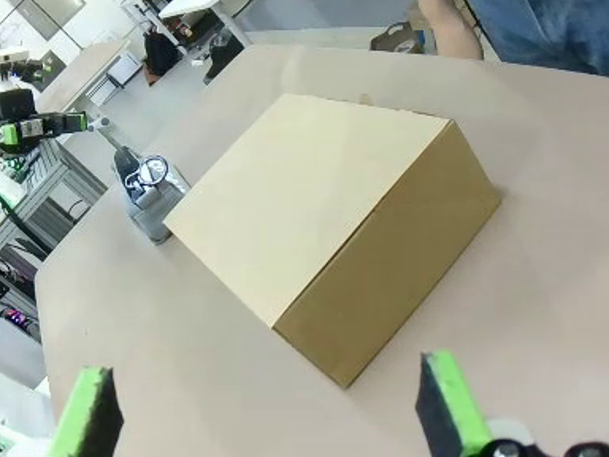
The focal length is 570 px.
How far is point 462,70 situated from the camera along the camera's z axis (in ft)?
1.813

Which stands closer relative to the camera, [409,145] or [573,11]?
[409,145]

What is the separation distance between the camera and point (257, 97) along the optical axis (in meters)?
0.829

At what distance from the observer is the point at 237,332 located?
0.507 metres

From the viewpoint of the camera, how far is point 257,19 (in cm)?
407.5

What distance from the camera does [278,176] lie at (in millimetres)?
459

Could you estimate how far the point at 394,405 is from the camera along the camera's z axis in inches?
14.11

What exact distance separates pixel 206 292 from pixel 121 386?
13.3cm

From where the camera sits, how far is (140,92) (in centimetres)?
482.2

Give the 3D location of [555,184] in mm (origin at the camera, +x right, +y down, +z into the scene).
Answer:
(182, -30, 388)

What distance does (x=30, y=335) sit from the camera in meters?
2.235

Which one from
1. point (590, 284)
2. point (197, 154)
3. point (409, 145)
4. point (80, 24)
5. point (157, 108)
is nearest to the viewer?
point (590, 284)

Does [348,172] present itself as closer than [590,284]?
No

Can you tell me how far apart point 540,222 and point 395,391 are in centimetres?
15.1

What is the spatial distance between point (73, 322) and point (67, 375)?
10.2cm

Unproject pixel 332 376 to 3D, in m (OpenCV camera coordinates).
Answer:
(0.020, 0.101, 0.383)

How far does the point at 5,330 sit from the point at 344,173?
2.214 meters

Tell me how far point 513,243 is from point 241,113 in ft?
1.772

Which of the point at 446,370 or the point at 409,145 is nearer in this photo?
the point at 446,370

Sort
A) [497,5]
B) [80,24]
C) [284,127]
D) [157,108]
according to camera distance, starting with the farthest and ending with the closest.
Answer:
[80,24]
[157,108]
[497,5]
[284,127]

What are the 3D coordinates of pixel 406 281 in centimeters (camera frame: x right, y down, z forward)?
(7.0, 3.6, 38.9)

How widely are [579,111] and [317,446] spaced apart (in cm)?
31.9

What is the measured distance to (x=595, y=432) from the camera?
0.868 feet
